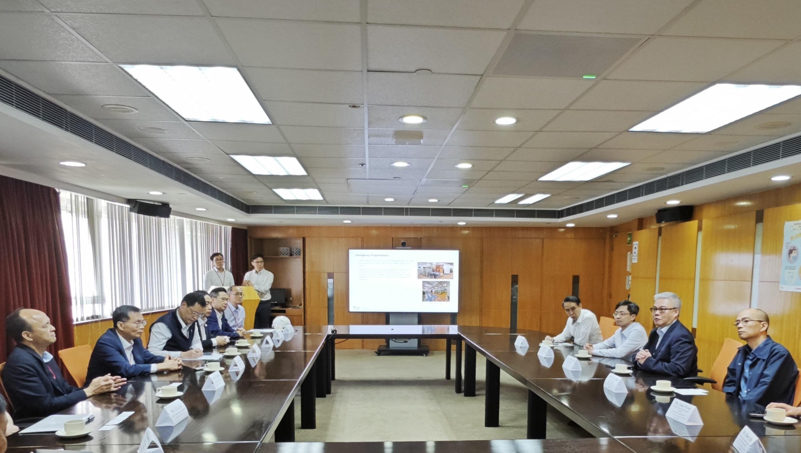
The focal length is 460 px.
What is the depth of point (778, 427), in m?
2.221
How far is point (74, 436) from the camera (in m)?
1.999
